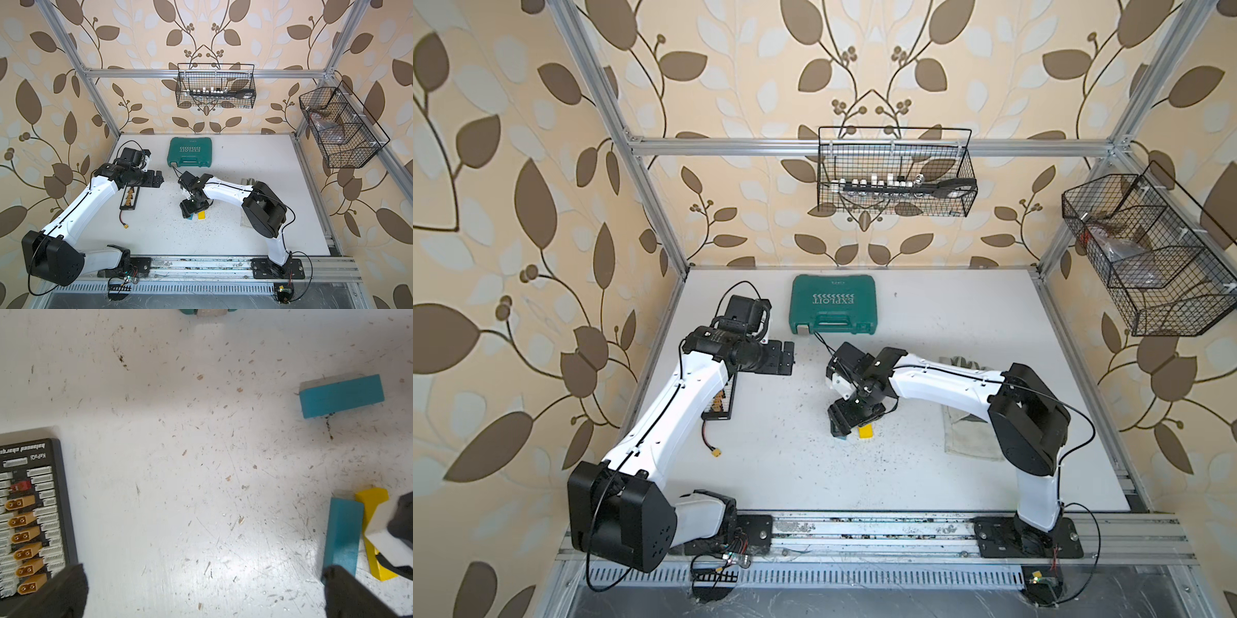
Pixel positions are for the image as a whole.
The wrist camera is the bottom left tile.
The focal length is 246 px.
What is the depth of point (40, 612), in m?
0.071
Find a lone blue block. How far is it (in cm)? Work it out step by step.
Pixel: (341, 395)
Edge pixels: (301, 405), (382, 388)
Span in pixels = √((382 − 301)² + (405 − 388)²) = 83 px
Actual span ≈ 9.3 cm
Distance from the camera = focal length × actual span / span in pixels = 246 × 9.3 / 83 = 27.6 cm
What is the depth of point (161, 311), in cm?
26.4
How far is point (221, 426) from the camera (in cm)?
26.8
